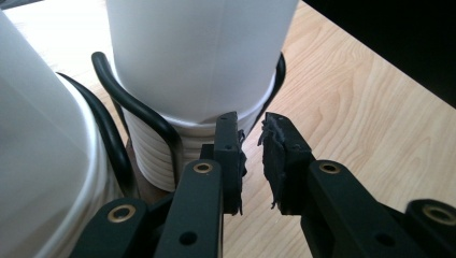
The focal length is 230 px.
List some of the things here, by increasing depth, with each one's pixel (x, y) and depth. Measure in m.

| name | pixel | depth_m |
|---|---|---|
| white plastic cup | [193, 61] | 0.084 |
| black wire cup holder | [119, 159] | 0.092 |

